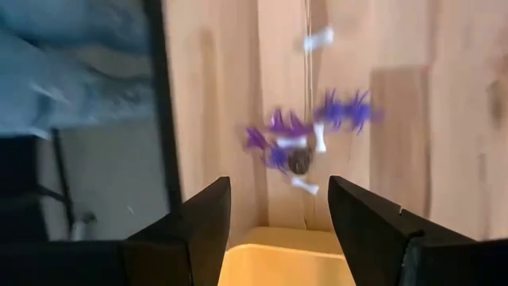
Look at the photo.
Looking at the small dark trinket seen at (300, 156), how wide is it? -> roughly 0.8 in
